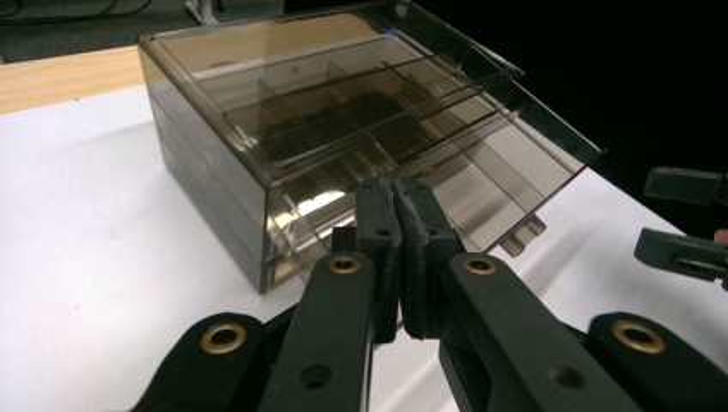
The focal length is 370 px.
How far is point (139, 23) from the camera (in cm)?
159.1
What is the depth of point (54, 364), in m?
0.188
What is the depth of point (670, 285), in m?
0.329
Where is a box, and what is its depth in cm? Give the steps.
Pixel: (246, 91)
Endpoints: (168, 169), (548, 111)
Apparent span = √((548 - 168)² + (169 - 111)²) = 384 px
Real span ≈ 28.5 cm
Distance = focal length × real span / apparent span = 370 × 28.5 / 384 = 27.5 cm
